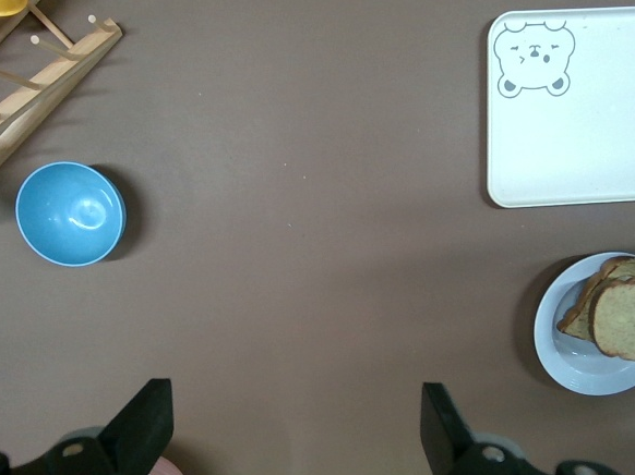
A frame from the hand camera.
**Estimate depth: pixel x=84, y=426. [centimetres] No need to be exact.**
64 centimetres

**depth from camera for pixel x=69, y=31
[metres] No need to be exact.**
0.57 metres

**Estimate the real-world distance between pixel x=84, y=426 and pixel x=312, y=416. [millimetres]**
347 millimetres

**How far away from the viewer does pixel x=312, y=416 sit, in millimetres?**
647 millimetres

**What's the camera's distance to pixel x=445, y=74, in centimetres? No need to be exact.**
59 centimetres

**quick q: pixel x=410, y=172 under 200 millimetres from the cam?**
No

